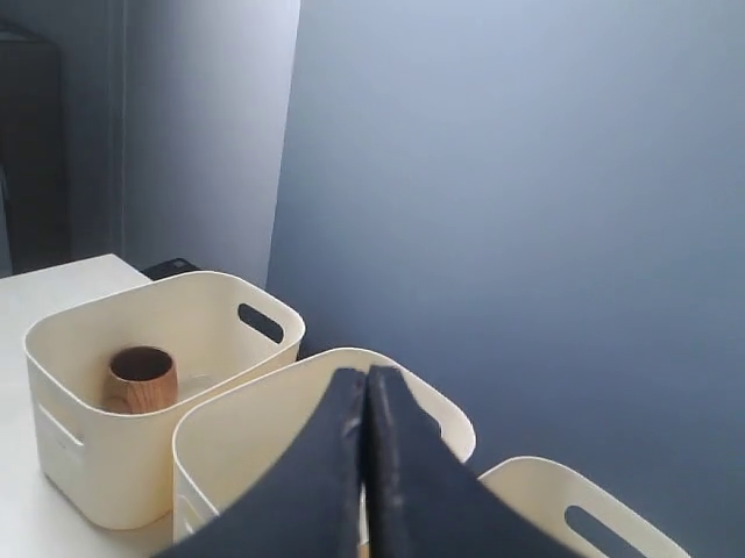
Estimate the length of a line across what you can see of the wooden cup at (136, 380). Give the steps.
Real size ≈ 7.3 cm
Edge pixels: (106, 380), (176, 380)
Size in pixels = 176 - 106 = 70 px
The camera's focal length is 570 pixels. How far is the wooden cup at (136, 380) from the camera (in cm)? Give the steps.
Depth = focal length * real size / size in pixels = 570 * 7.3 / 70 = 59.4 cm
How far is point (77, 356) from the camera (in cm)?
57.8
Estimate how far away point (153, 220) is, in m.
1.535
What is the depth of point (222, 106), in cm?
121.1
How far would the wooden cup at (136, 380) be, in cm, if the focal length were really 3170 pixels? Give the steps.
Depth = focal length * real size / size in pixels = 3170 * 7.3 / 70 = 330.6 cm
